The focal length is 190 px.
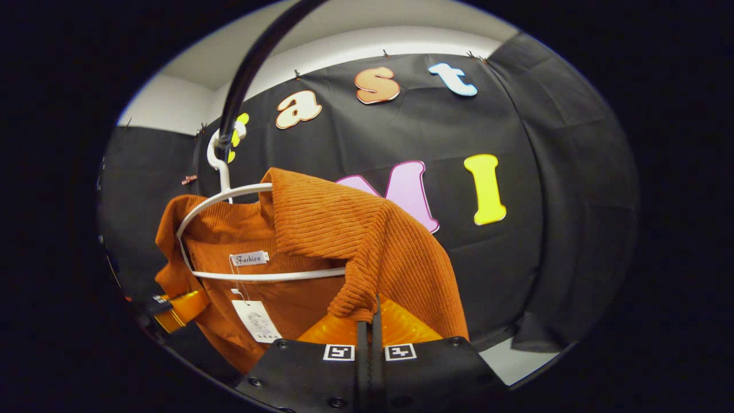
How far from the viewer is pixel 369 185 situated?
61.2 centimetres

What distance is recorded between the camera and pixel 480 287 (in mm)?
573

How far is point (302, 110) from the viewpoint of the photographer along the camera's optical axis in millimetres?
662

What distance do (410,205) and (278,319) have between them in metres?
0.528

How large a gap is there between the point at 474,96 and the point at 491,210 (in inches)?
24.65

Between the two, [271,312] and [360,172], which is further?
[360,172]

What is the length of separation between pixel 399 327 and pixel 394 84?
0.915 m

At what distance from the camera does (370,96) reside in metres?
0.645

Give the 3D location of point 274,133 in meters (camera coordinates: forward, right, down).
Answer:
(0.667, -0.415, -0.385)

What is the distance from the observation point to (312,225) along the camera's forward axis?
121 millimetres

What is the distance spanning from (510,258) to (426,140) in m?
0.639

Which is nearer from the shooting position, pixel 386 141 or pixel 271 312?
pixel 271 312

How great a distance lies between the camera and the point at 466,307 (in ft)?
1.895

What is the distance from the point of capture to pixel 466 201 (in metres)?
0.579

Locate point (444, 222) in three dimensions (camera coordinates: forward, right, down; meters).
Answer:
(0.581, 0.257, 0.046)

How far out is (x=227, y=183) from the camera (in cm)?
13.8

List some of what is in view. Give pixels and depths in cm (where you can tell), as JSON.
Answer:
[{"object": "paper tag", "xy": [255, 321]}, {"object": "jacket", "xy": [355, 241], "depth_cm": 12.7}, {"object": "hanger", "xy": [226, 192]}, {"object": "rail", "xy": [246, 63]}, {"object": "sewn label", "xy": [249, 258], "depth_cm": 15.5}]

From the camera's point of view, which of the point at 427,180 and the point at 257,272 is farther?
the point at 427,180
